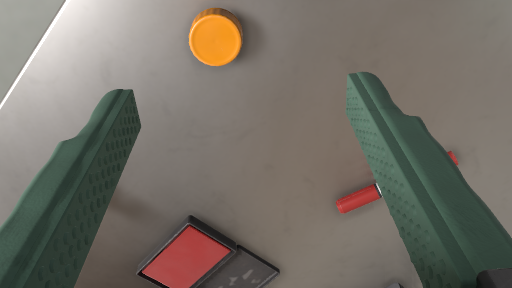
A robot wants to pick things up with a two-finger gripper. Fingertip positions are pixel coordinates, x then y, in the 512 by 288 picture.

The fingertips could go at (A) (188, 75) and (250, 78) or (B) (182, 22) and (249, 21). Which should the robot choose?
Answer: B

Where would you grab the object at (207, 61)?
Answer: [[179, 27], [252, 43]]

